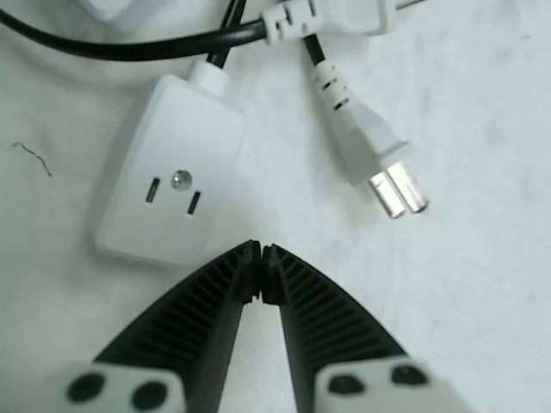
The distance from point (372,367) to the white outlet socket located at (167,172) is 6.8 cm.
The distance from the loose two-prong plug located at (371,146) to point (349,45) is 3.9 cm.
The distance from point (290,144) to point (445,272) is 7.3 cm.
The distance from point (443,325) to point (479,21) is 10.7 cm.
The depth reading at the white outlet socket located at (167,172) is 10.2 cm.
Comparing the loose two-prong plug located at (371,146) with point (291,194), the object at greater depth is point (291,194).
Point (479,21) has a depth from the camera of 13.0 cm.
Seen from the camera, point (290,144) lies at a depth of 12.9 cm.
